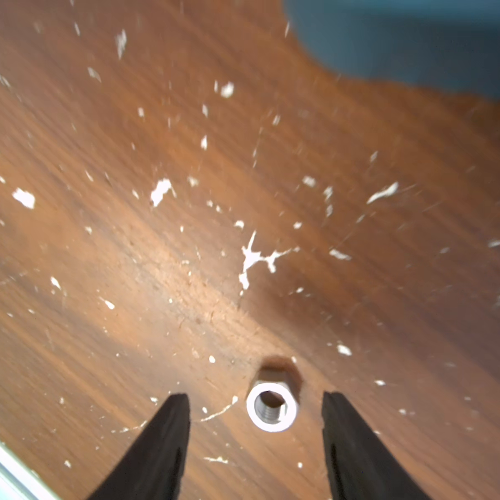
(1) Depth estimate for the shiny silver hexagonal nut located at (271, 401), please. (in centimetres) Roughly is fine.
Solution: Looks like 14 cm.
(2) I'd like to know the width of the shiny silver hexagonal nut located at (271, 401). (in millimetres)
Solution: Around 24 mm, I'd say.
